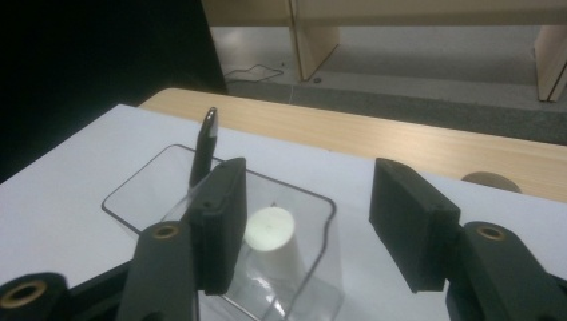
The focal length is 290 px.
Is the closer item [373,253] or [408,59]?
[373,253]

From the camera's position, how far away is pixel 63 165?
39.7 cm

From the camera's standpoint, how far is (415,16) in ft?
4.428

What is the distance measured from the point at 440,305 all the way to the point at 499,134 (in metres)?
1.289

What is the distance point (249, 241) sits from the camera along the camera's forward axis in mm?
147

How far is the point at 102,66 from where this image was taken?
943 millimetres

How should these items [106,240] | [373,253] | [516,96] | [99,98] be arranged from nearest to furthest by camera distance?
[373,253]
[106,240]
[99,98]
[516,96]

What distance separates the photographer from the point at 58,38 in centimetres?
82.9

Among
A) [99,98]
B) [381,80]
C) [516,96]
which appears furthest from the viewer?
[381,80]

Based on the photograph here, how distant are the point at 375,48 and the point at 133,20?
150.3cm

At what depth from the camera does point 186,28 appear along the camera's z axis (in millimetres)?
1139

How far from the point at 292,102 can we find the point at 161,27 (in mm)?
784

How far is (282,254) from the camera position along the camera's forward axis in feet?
0.477

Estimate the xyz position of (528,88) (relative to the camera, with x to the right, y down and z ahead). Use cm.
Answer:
(115.2, -33.6, 135.3)

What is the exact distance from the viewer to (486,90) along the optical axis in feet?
4.610

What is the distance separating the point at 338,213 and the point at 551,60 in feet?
5.140

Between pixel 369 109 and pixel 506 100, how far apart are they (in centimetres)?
60.4

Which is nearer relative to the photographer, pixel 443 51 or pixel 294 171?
pixel 294 171

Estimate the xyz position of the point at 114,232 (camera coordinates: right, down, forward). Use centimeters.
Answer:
(-17.1, 7.2, 29.2)

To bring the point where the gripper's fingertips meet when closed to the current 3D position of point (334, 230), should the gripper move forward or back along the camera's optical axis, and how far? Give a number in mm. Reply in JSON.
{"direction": "forward", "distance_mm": 32}

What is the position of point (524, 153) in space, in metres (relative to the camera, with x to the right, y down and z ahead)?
(0.250, -0.008, 0.298)

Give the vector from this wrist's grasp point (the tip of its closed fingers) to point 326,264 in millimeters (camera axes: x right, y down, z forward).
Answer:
(13, 46, 35)

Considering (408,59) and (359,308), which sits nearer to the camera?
(359,308)

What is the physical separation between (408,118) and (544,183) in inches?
46.29

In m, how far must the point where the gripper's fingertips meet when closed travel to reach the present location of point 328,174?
0.188

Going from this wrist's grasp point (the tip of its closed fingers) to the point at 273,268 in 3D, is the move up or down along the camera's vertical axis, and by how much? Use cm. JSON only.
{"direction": "down", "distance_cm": 4.9}

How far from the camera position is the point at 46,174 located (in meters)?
0.389
